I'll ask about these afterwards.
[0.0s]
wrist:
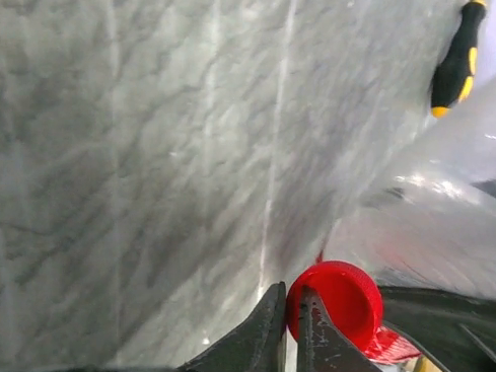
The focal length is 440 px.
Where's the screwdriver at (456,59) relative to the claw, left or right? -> right
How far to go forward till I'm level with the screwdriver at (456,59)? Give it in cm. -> 25.9
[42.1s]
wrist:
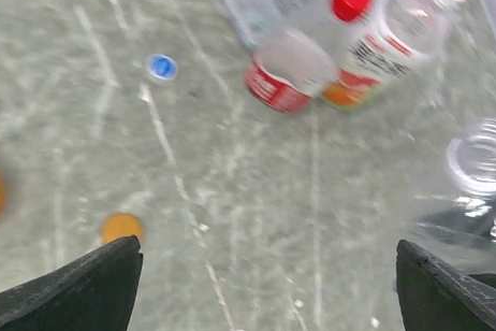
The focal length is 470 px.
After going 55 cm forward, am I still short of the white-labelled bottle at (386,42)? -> nope
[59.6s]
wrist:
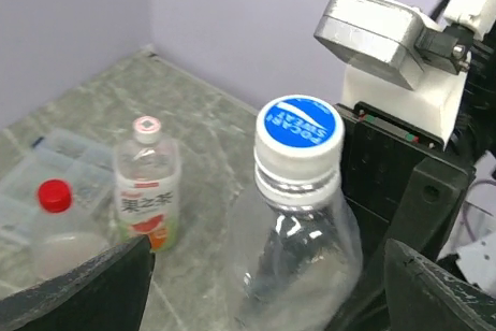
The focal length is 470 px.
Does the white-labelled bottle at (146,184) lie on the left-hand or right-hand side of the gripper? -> left
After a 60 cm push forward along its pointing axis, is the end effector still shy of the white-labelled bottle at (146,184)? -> nope
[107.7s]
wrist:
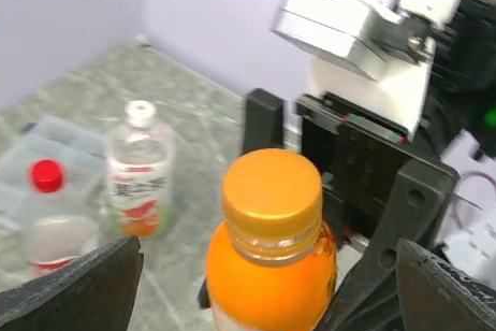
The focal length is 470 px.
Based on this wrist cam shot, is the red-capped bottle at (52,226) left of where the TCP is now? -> yep
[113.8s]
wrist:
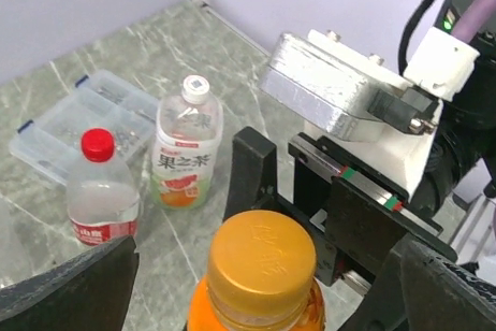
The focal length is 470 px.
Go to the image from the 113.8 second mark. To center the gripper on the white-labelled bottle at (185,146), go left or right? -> left
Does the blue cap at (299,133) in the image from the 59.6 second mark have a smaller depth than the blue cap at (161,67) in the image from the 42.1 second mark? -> yep
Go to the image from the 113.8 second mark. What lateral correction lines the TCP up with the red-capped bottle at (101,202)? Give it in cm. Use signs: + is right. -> -20.4
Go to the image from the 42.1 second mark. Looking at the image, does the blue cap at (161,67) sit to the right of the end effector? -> nope
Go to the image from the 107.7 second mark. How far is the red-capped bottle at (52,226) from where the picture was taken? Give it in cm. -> 50.3
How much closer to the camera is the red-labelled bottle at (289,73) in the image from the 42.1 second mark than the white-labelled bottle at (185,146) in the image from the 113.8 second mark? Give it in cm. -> 8.1
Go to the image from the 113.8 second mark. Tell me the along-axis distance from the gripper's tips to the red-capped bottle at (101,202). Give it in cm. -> 23.7
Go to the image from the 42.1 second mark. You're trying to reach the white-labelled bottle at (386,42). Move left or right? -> right
